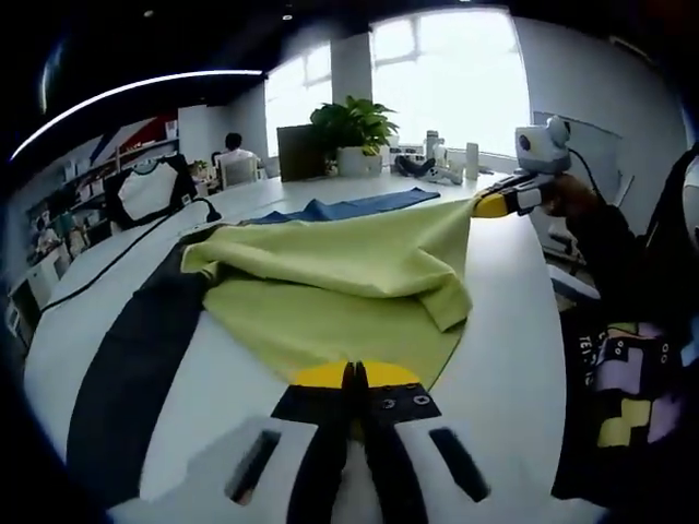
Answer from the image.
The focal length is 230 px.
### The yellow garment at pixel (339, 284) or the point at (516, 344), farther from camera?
The yellow garment at pixel (339, 284).

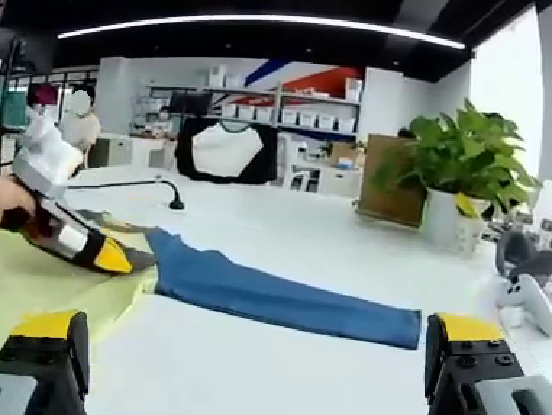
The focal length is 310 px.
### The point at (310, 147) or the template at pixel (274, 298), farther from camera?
The point at (310, 147).

